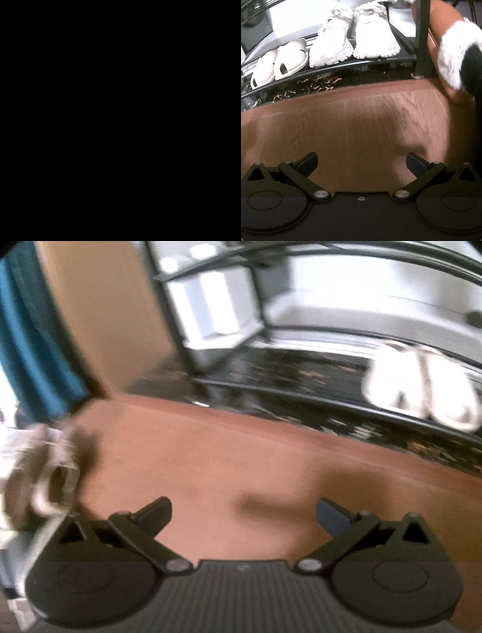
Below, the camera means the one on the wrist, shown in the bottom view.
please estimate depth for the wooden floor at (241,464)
11.8in

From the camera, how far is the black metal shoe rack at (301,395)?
11.5in

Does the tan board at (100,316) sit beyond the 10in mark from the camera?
yes

